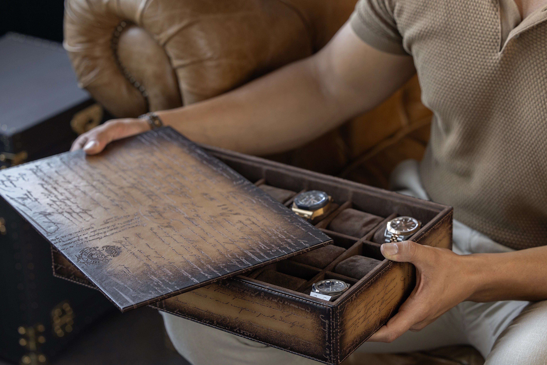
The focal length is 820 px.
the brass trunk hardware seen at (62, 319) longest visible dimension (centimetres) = 5.8
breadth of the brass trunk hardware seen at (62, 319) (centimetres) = 3.6
